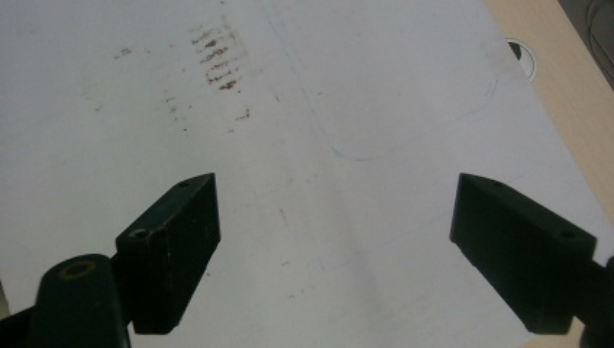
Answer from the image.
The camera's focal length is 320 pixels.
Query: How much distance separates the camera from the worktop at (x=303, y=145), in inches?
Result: 11 inches
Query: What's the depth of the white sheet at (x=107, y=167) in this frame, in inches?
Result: 11 inches
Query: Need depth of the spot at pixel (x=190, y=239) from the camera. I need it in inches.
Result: 3 inches
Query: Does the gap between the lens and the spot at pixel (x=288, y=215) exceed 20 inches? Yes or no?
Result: no
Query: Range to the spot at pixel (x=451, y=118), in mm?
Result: 288 millimeters
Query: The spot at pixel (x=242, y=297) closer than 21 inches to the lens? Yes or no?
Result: yes
